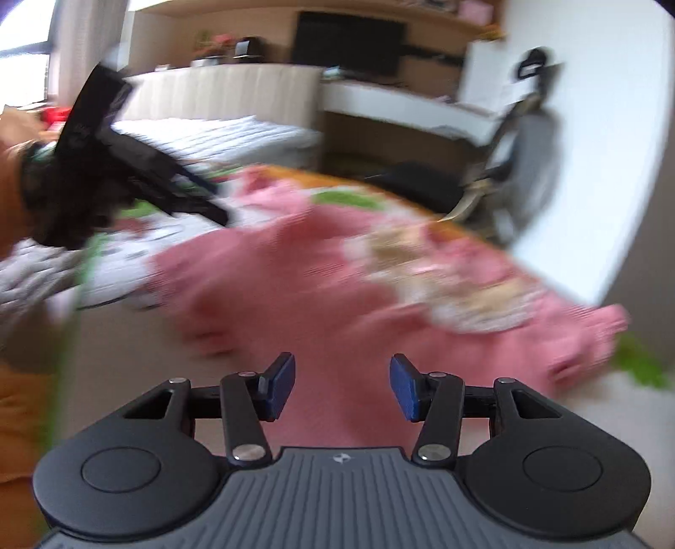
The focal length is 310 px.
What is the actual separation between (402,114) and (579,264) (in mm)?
1136

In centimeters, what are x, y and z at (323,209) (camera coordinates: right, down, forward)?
(-2.5, -10.3, 40.7)

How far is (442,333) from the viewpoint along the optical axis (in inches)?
9.64

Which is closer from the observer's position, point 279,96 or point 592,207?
point 592,207

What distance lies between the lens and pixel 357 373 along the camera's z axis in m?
0.22

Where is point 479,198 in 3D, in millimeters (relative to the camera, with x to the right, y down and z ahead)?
(438, -287, 911)

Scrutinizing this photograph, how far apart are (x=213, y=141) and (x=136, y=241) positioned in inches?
27.47

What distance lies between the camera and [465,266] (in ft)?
1.22

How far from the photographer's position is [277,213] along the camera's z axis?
43.2 cm

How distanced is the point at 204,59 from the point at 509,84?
171.7 cm

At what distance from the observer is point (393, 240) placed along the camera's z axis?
15.22 inches

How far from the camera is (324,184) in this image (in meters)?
0.58

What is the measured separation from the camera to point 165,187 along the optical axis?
231 millimetres

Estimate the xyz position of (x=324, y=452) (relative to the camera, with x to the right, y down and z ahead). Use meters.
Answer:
(-0.004, 0.033, 0.056)

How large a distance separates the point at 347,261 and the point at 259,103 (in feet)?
4.74

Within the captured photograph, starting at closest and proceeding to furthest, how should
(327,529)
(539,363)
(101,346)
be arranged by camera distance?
(327,529) → (101,346) → (539,363)

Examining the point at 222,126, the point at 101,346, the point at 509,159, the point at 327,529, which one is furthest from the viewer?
the point at 222,126

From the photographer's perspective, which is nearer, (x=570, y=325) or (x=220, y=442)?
(x=220, y=442)

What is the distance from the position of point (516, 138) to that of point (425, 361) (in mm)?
826

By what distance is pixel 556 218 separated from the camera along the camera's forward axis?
75.2 centimetres

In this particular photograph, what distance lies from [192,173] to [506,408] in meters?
0.29

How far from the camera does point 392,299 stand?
281 mm

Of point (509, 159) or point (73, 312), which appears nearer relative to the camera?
point (73, 312)
